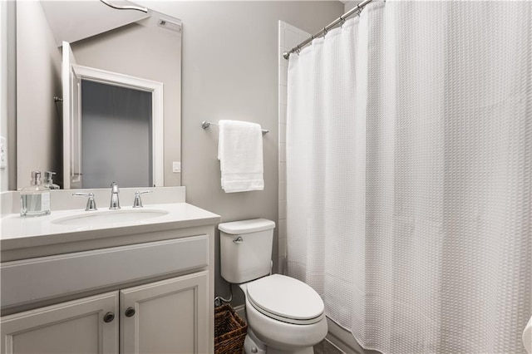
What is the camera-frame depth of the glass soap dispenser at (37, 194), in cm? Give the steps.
Edge pixels: (35, 171), (35, 216)
Real span across the view ~ 17.7 cm
Span in pixels = 216 - 171 = 45 px
Focal length ~ 230 px
Distance from the camera = focal length * real span / span in pixels = 230 * 17.7 / 45 = 90.5 cm
